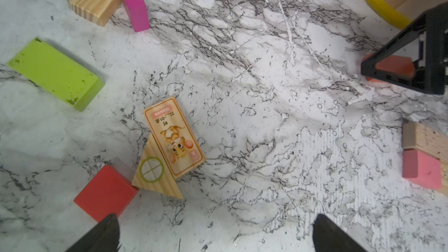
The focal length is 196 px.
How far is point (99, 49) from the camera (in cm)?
18.5
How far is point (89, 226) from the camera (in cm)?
14.7
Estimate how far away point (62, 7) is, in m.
0.188
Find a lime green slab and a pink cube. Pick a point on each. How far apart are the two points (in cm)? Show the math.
Lime green slab: pixel (56, 74), depth ≈ 15.6 cm
Pink cube: pixel (421, 169), depth ≈ 20.4 cm
Gap in the image plane ≈ 35.2 cm
Depth gap = 20.4 − 15.6 = 4.8 cm
Total distance = √(gap in the image plane² + depth gap²) = √(35.2² + 4.8²) = 35.5 cm
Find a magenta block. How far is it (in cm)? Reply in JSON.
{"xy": [134, 3], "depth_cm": 17.1}
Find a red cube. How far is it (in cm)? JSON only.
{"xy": [105, 193], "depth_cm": 14.2}
